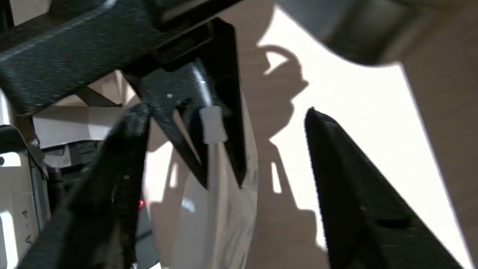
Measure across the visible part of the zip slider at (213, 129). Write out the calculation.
Actual size ~ 1.4 cm
Opposite edges: (209, 106), (216, 143)
Apparent size = sqrt((216 - 209)**2 + (143 - 106)**2) = 38 px
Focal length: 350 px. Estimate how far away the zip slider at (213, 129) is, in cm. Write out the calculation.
Depth = focal length * actual size / apparent size = 350 * 1.4 / 38 = 12.9 cm
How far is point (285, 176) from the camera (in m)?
0.252
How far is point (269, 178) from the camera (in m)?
0.253
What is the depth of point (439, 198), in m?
0.239
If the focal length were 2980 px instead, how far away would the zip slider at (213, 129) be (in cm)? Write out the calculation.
Depth = focal length * actual size / apparent size = 2980 * 1.4 / 38 = 109.8 cm
